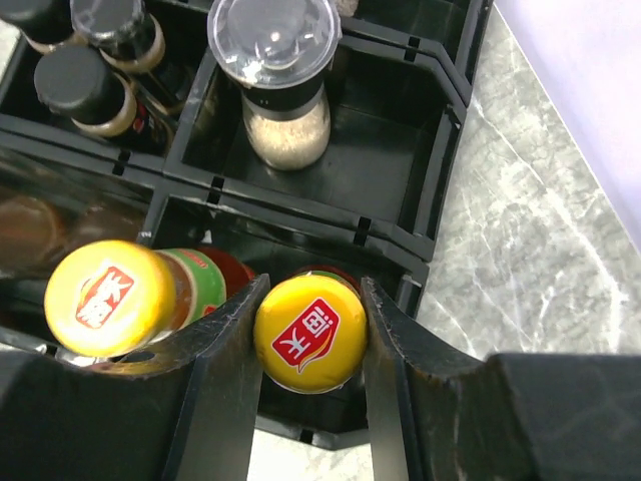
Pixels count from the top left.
How far away from the viewer does the yellow-capped sauce bottle at (311, 334) sit? Give it in centimetres. Round it. 11 cm
Which is nearer to the camera, would you say: the spot at pixel (578, 172) or the pale shaker at (272, 60)? The pale shaker at (272, 60)
How far is the spot at pixel (316, 378) from me, looking through this camera? Give it in centimetres. Round it. 11 cm
What's the as-the-crow-flies distance from the spot at pixel (398, 20) to the spot at pixel (578, 172)? Give it in centimetres. Round it. 20 cm
